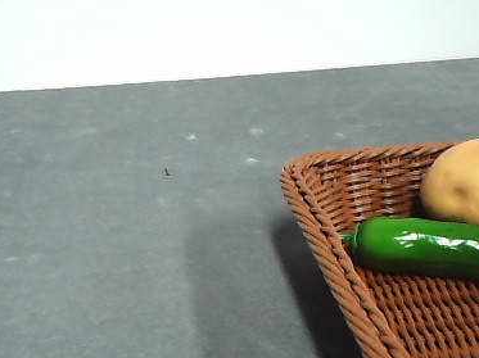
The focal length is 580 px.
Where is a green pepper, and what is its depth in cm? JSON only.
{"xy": [388, 245], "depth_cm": 33.0}
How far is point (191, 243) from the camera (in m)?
0.407
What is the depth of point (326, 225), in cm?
30.1
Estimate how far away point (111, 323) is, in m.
0.336
